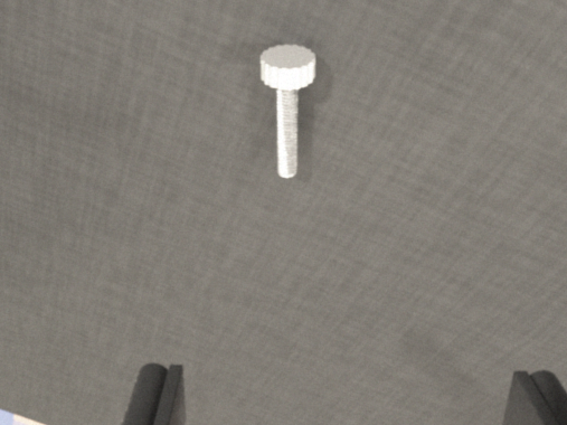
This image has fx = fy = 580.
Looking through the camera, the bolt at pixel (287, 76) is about 15 centimetres away.
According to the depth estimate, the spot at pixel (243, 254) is 22 centimetres from the camera.
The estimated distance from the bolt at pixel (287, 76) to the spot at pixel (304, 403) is 18 centimetres.
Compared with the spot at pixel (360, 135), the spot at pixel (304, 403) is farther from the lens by 10 centimetres.
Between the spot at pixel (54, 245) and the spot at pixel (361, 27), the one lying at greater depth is the spot at pixel (54, 245).
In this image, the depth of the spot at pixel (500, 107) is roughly 16 centimetres.
